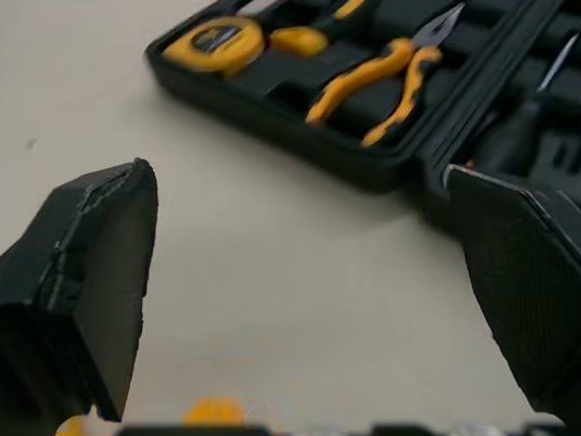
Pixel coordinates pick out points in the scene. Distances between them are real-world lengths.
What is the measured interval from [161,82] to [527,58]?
0.794 feet

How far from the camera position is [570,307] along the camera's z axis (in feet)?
0.204

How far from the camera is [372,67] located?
254 millimetres

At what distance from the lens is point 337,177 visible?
25.1 centimetres

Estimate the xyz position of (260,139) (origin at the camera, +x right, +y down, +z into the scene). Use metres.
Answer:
(-0.020, -0.052, 0.277)

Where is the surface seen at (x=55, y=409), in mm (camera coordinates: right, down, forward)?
(-35, 29, 63)

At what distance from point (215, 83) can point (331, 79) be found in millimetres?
73

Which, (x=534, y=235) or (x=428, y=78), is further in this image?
(x=428, y=78)

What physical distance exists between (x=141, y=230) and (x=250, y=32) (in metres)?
0.236

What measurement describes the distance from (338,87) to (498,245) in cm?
18.5

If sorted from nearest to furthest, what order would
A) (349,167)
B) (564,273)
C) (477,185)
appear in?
1. (564,273)
2. (477,185)
3. (349,167)

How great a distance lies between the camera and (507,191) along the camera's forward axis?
0.247 feet

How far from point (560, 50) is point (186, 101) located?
0.247 metres

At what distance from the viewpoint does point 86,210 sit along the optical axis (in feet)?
0.210

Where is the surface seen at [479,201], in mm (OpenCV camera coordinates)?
(38, -3, 85)

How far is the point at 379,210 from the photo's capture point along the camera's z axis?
231mm

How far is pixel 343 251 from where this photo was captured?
210 mm

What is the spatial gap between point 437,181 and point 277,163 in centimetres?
10.0

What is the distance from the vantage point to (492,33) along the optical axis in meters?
0.261

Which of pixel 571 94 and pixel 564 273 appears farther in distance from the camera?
pixel 571 94

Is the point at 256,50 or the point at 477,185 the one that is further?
the point at 256,50

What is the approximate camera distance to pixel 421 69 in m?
0.251

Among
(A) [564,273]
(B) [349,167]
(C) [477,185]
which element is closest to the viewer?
(A) [564,273]
